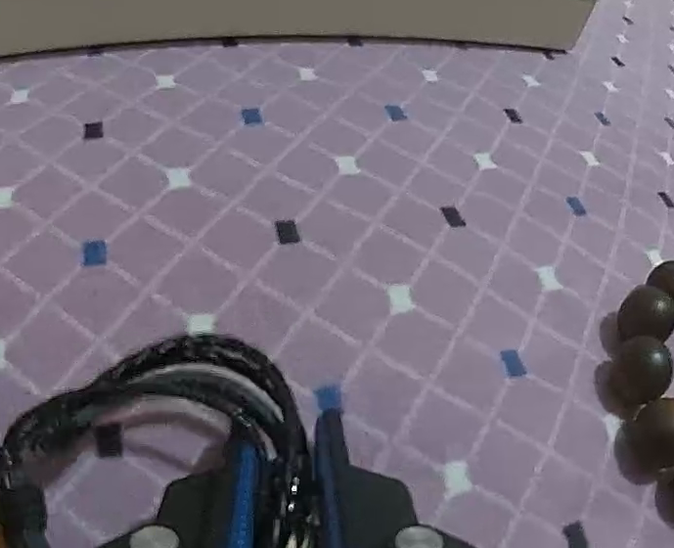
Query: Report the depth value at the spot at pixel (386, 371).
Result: 5.9 inches
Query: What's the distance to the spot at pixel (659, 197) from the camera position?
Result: 8.8 inches
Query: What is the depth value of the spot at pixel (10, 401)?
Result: 4.8 inches
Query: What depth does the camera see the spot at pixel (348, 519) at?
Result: 3.3 inches
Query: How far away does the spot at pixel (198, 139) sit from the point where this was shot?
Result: 7.3 inches
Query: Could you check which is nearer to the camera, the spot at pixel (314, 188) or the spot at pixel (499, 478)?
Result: the spot at pixel (499, 478)
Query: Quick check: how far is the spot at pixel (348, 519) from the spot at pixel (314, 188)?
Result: 4.6 inches
